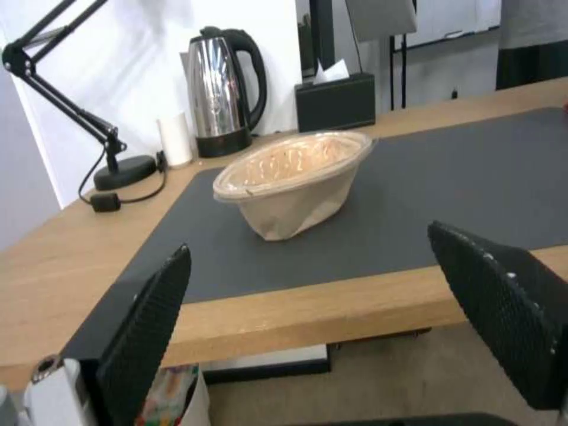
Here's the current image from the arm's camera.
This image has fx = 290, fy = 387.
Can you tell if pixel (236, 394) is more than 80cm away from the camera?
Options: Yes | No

Yes

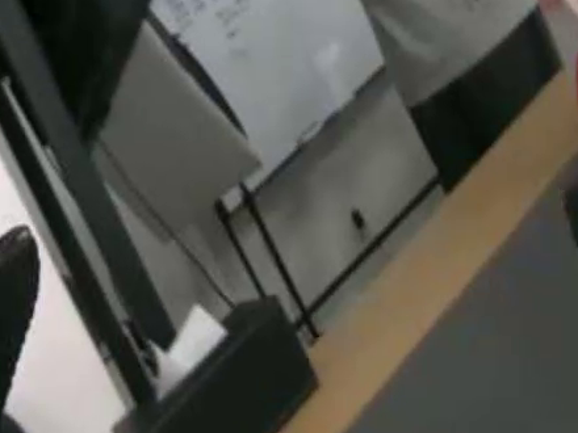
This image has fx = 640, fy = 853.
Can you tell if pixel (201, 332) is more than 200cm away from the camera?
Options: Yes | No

No

